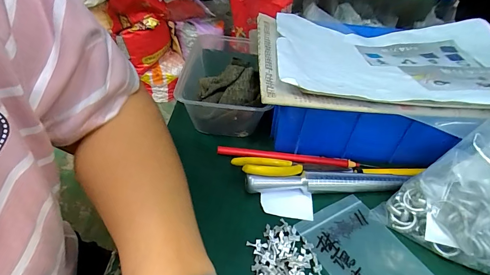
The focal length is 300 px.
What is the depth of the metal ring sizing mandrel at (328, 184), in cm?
30.8
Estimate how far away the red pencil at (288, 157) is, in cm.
33.8
